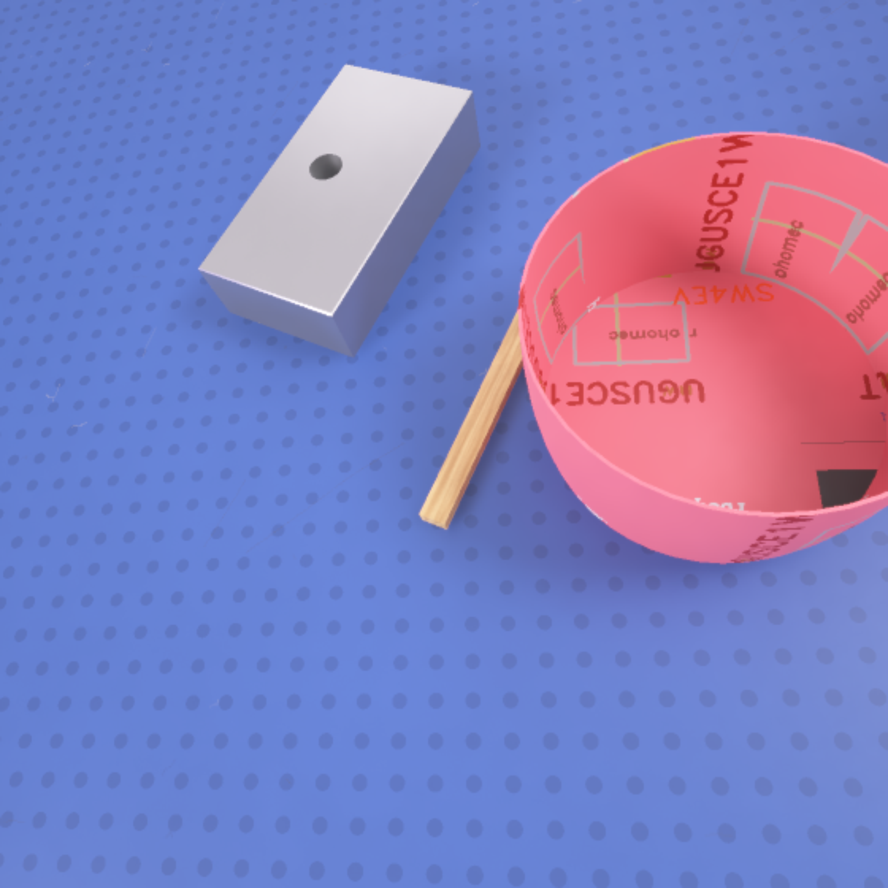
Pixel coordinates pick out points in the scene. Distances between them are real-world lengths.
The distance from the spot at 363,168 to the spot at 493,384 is 10.5 cm.
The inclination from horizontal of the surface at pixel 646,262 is 81°.
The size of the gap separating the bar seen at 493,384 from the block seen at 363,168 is 5.4 cm.
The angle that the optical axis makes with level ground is 64°.
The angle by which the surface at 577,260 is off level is 86°.
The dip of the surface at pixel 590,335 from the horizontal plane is 0°.
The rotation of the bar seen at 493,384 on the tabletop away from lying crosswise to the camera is 65°.
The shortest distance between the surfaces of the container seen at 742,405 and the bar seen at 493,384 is 0.9 cm.
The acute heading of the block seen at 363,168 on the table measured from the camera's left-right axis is 63°.
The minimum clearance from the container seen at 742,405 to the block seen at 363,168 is 7.1 cm.
